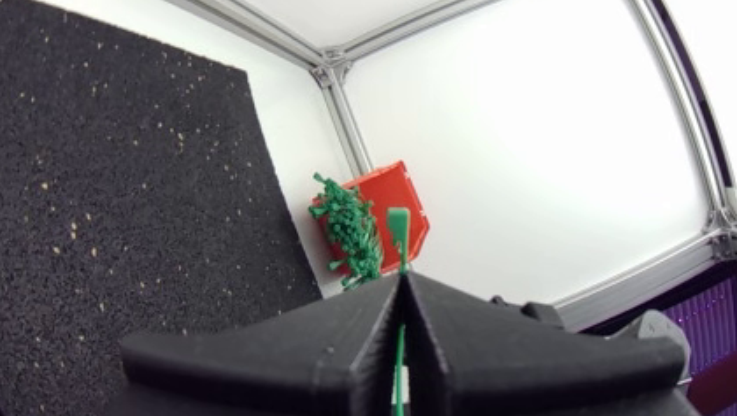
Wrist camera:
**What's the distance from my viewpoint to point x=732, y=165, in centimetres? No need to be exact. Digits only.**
58

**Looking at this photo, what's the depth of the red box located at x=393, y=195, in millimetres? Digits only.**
741

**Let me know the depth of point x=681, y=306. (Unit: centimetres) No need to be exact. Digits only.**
210

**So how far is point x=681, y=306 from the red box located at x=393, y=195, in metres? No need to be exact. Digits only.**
2.63

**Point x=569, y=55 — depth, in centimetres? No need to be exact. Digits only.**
74

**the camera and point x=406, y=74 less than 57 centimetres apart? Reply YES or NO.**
NO.

